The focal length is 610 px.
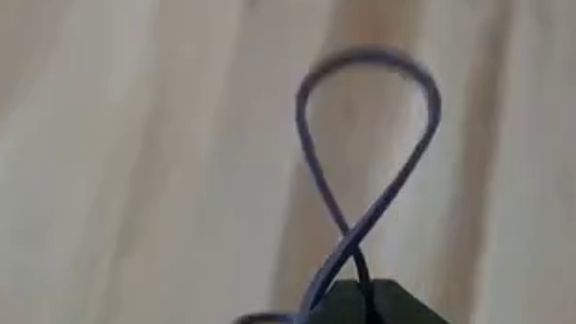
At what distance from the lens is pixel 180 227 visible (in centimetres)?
27.0

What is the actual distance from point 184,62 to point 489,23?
0.149m

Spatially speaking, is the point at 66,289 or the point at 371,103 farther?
the point at 371,103

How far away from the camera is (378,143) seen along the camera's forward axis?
279 mm

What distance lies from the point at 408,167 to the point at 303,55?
7.4 cm

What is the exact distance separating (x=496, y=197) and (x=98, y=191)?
0.589 ft

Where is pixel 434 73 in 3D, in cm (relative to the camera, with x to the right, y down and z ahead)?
(7.0, -4.1, 28.9)

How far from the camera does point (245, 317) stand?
0.838 feet

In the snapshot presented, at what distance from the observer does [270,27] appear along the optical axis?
30.2 cm

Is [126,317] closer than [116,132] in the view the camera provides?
Yes

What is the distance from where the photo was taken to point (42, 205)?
0.277m

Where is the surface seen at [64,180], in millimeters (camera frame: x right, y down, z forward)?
(-102, 9, 281)

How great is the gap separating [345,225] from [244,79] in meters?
0.086

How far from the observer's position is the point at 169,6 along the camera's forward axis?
12.14 inches

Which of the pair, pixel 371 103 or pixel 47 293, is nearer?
pixel 47 293

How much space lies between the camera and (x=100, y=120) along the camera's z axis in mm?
290

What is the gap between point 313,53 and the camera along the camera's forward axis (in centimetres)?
29.6
